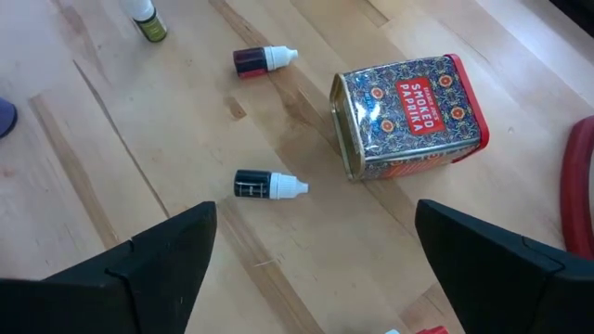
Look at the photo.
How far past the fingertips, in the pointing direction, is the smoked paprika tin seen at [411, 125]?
82 mm

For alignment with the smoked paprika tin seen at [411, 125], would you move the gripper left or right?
right

